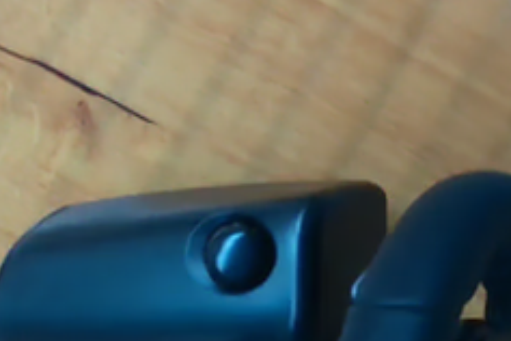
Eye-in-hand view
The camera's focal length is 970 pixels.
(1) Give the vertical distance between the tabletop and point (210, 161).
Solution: It's 0.0cm up.
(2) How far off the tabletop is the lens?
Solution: It's 52.0cm up.
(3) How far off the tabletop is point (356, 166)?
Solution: It's 0.0cm up.
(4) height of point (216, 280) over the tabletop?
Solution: Its height is 15.3cm.
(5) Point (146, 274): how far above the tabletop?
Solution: It's 13.7cm up.
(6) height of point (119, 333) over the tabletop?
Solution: It's 14.1cm up.
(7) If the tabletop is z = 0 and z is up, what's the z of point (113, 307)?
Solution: It's 13.8cm up.
